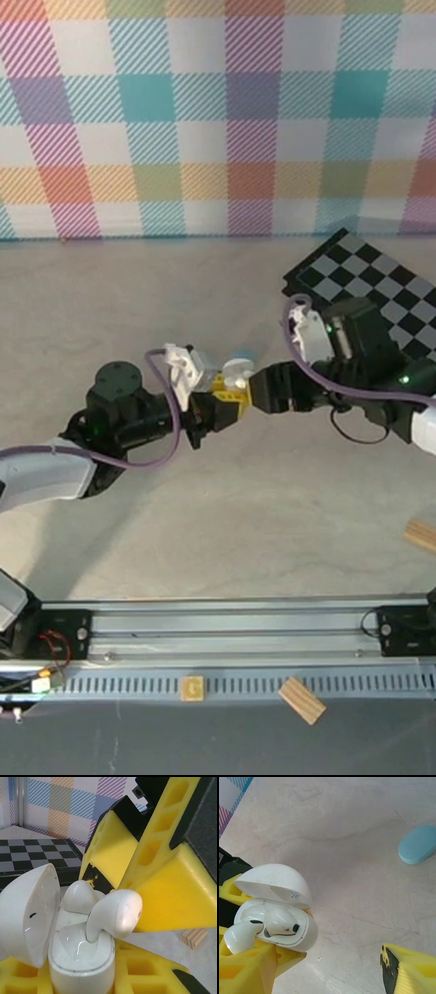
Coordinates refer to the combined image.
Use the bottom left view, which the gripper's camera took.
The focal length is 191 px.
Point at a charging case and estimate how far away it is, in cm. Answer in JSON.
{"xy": [81, 965], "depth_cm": 5.1}
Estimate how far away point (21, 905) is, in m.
0.053
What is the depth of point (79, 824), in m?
0.711
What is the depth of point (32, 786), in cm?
71.1
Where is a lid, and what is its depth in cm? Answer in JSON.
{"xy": [25, 911], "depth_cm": 5.2}
